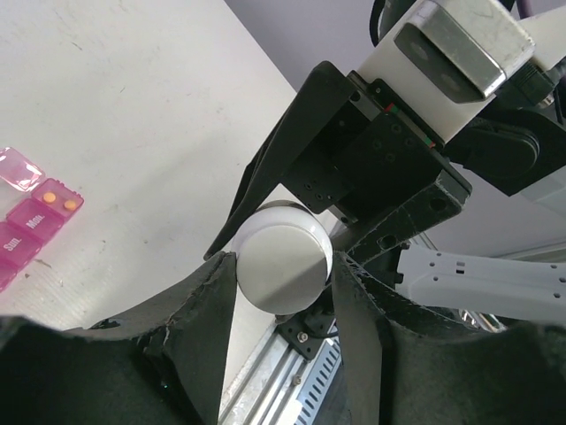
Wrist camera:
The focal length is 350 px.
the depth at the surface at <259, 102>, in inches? 22.5 inches
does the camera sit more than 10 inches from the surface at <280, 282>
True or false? False
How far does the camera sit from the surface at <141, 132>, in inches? 16.9 inches
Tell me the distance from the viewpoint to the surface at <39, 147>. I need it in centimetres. 35.5 centimetres
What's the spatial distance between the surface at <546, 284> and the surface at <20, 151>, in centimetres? 53.9 centimetres
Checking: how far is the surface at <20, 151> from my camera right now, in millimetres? 345 millimetres
